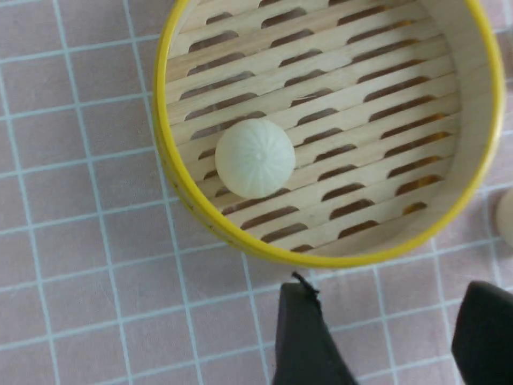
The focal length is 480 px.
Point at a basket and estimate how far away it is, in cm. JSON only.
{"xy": [371, 74], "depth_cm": 31.8}
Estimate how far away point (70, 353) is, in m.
0.325
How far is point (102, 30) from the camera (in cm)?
33.0
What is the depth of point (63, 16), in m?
0.328
